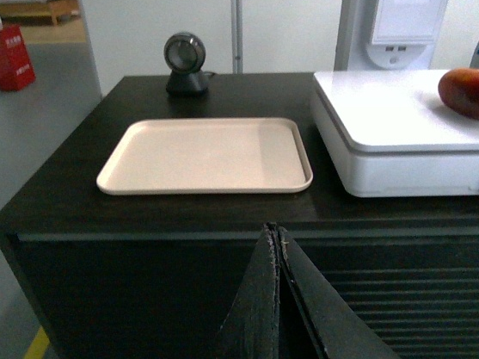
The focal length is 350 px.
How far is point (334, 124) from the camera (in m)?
0.480
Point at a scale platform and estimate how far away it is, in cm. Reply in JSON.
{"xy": [376, 160], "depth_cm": 39.9}
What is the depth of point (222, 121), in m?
0.638
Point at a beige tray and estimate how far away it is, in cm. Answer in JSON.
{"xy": [230, 154], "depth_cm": 54.9}
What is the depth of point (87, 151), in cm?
57.7
